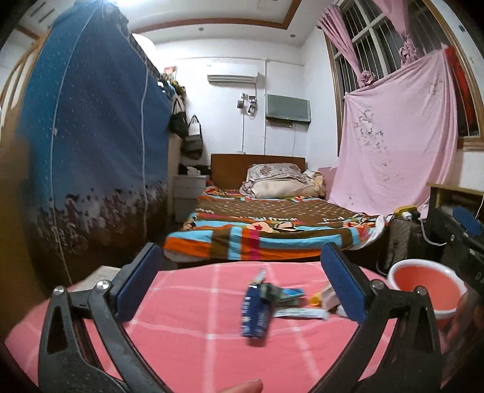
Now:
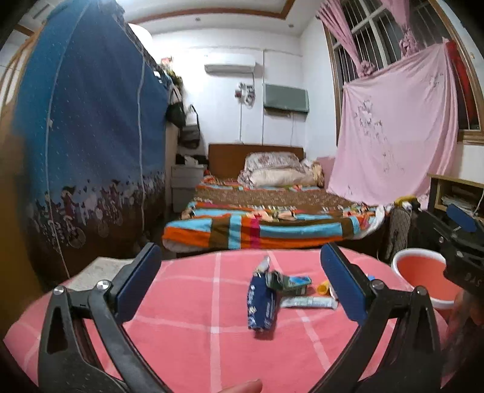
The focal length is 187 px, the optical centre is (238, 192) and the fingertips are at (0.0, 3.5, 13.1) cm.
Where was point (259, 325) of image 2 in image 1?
[252, 333]
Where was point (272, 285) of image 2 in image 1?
[266, 296]
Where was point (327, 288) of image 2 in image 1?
[319, 300]
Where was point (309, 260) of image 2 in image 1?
[305, 271]
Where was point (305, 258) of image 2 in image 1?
[300, 270]
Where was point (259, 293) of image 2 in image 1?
[254, 303]
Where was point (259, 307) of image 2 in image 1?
[253, 316]
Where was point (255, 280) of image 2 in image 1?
[250, 291]
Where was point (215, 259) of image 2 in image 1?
[214, 270]
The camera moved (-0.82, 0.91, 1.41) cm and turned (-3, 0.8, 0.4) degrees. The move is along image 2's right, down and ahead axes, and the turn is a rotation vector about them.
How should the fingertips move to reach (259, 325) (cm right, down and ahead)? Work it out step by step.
Match in image 1: (252, 333)
Lens distortion: too large to triangulate
Estimated depth: about 15.7 cm
Right of the camera: about 2.2 cm
Down from the camera: about 13.8 cm
From the fingertips = (right, down, depth) - fingertips = (2.2, 13.8, 15.7) - (0.0, 3.5, 13.1) = (2.2, 10.3, 2.6) cm
Between the fingers? no
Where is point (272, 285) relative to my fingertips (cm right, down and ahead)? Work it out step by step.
Match in image 1: (266, 296)
Lens distortion: too large to triangulate
Estimated depth: about 21.4 cm
Right of the camera: about 4.3 cm
Down from the camera: about 11.9 cm
From the fingertips = (right, down, depth) - fingertips = (4.3, 11.9, 21.4) - (0.0, 3.5, 13.1) = (4.3, 8.4, 8.3) cm
Between the fingers? no
